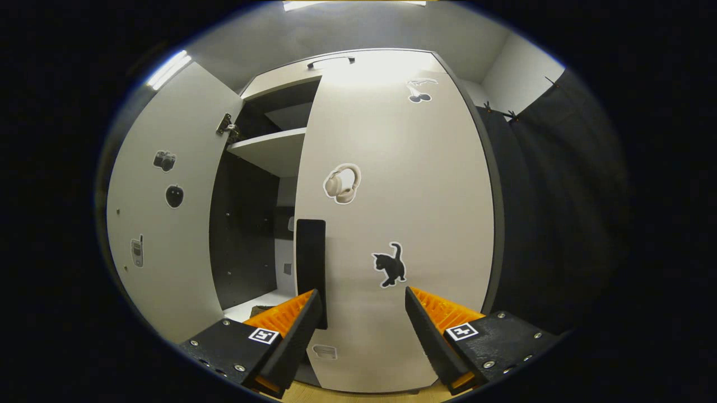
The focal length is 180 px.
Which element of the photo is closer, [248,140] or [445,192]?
[445,192]

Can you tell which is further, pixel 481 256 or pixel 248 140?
pixel 248 140

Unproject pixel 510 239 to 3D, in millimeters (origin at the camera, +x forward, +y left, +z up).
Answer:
(564, -663, -166)

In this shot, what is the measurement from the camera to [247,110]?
35.0 centimetres

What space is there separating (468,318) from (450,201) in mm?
161

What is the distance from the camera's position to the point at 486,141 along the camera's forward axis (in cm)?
20.5

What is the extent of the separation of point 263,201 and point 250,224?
0.101m

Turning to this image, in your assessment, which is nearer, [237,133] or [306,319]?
[306,319]

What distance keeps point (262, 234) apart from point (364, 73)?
1.888ft

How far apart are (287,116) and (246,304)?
0.638 m

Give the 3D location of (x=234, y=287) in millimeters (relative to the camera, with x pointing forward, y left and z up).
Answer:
(348, 337, -250)

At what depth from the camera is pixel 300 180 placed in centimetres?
23.9

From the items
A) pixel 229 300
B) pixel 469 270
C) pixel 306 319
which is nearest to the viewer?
pixel 306 319

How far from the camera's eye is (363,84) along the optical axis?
10.27 inches

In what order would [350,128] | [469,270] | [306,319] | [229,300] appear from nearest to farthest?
1. [306,319]
2. [469,270]
3. [350,128]
4. [229,300]

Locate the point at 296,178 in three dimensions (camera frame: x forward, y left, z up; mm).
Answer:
(594, 223, 111)

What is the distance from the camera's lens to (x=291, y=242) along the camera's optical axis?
1.862 feet

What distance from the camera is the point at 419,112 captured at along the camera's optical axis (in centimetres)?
23.1

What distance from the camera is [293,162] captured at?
1.516 ft

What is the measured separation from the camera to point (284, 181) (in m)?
0.594

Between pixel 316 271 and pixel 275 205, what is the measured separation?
0.482 meters

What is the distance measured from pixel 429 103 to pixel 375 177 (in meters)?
0.177

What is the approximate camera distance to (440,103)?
22.9 cm
